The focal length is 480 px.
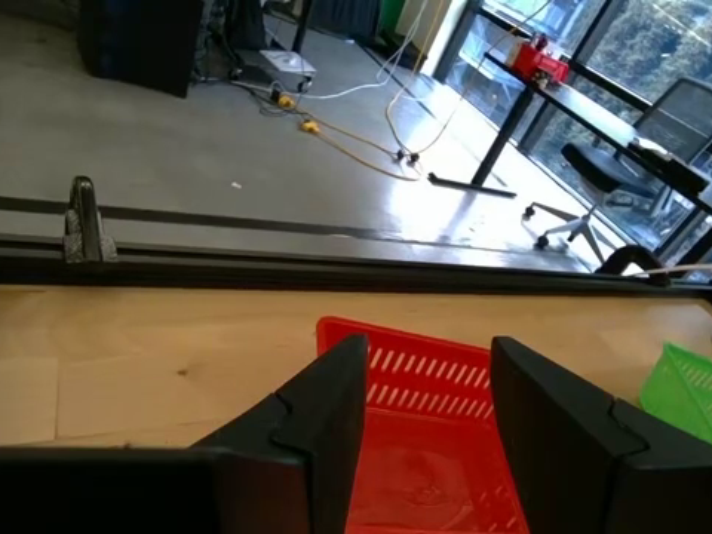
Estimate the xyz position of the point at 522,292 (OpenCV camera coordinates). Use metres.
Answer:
(0.171, 0.027, 0.483)

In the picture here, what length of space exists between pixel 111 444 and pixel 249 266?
144mm

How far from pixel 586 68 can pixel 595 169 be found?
5.005 ft

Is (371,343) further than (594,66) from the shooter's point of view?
No

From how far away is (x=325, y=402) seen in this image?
7.1 cm

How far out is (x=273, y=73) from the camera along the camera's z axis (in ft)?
10.256

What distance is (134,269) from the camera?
30.1 cm

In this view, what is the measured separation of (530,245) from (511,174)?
1044 mm

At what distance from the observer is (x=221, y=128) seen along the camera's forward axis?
2476mm

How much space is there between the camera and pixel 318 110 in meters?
3.176

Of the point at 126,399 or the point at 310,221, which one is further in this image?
the point at 310,221

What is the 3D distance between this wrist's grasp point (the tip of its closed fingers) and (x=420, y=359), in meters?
0.172

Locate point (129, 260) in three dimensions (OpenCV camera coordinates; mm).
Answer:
(-137, -4, 299)

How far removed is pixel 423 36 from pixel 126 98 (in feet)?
11.395

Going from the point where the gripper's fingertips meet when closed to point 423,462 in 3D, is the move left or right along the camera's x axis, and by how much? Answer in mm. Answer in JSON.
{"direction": "right", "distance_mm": 23}

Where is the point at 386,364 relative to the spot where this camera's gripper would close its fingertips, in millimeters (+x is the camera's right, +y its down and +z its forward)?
(1, 36, 166)

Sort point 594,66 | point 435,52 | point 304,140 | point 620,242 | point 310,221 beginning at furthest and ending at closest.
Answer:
1. point 435,52
2. point 594,66
3. point 620,242
4. point 304,140
5. point 310,221

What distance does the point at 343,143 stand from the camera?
9.589 ft

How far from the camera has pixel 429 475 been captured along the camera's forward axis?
0.272 metres

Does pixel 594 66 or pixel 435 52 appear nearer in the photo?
pixel 594 66

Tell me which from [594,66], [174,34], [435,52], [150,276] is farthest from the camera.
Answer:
[435,52]

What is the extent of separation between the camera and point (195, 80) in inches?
110.15

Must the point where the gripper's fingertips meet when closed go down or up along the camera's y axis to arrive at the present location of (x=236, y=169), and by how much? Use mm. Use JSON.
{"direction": "up", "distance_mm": 461}

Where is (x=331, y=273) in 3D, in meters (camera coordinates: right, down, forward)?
(-0.018, 0.005, 0.366)

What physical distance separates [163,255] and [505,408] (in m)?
0.274

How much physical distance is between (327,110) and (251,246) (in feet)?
5.682

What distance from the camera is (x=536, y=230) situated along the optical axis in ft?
9.879
